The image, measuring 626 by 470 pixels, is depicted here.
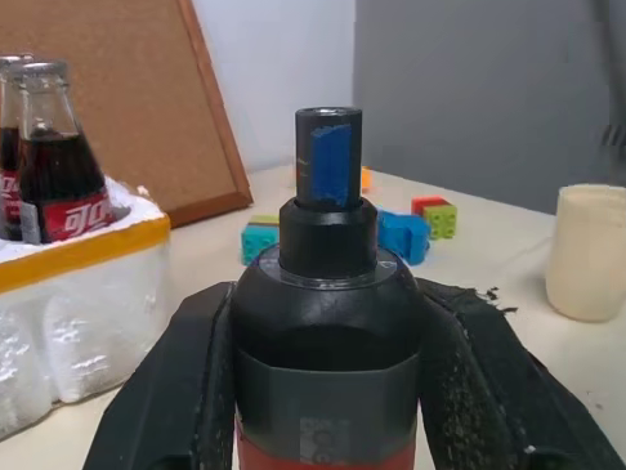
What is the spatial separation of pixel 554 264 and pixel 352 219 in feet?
1.401

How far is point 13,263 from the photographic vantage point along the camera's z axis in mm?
270

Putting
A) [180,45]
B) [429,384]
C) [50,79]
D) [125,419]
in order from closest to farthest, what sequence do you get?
[125,419]
[429,384]
[50,79]
[180,45]

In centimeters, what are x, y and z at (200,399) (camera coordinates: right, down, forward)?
(-1.4, 2.1, 6.3)

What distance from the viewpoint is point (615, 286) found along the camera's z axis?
427mm

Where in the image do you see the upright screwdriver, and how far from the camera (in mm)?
(325, 365), 76 mm

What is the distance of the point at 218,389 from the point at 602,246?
427 mm

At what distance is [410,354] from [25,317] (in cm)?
27.7

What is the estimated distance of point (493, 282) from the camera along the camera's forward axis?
1.693 feet

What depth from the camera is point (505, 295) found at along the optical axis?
1.618ft

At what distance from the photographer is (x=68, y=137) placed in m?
0.297

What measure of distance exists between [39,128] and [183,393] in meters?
0.279

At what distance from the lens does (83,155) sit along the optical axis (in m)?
0.305

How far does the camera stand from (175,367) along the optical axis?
6.7cm

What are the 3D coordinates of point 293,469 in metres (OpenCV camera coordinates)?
(-0.003, 0.039, 0.083)

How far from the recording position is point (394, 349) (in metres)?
0.079

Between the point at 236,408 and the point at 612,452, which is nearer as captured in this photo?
the point at 612,452

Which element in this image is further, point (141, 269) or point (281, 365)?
point (141, 269)
